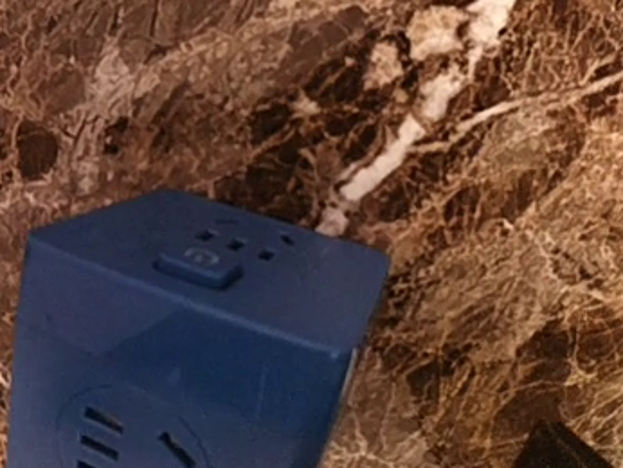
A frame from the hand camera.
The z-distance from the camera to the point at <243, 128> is 14.5 cm.
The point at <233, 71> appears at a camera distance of 14.3 cm.
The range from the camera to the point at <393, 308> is 14.6 cm.
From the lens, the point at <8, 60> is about 15.6 cm away.
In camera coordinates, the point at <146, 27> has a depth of 14.5 cm.
